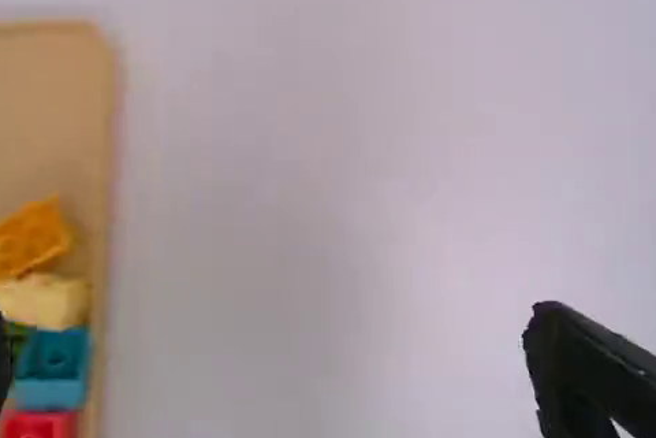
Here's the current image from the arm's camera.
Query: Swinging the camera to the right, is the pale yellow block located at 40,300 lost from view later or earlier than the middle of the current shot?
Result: earlier
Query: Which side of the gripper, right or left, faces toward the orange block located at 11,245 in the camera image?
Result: left
